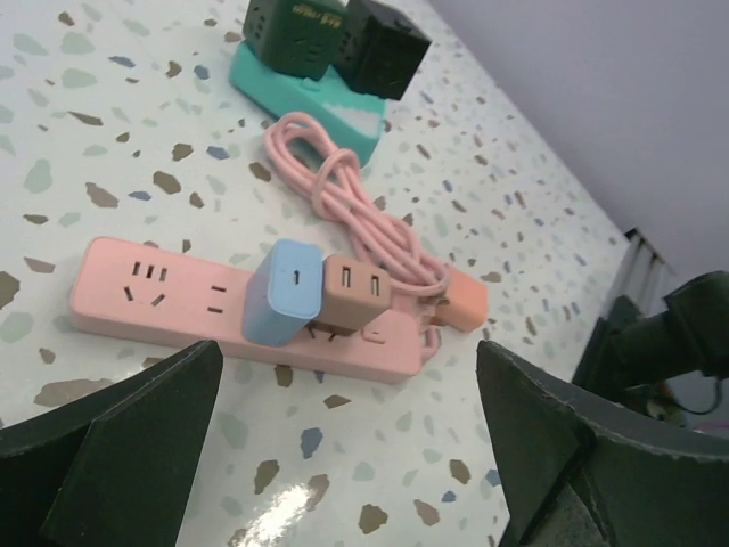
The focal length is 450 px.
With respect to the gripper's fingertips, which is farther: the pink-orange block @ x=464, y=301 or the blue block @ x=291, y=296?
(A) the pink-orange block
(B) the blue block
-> A
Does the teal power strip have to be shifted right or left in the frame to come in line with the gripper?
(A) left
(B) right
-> B
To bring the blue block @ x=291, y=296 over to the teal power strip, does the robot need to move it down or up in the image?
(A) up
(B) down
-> A
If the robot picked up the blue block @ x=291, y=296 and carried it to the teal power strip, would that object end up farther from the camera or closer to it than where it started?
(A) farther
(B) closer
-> A
